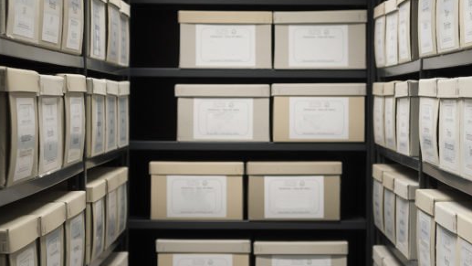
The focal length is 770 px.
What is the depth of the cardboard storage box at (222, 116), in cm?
312.1
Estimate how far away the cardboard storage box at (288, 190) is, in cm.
312.5
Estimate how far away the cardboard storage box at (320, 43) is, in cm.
313.1
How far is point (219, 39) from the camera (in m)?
3.123
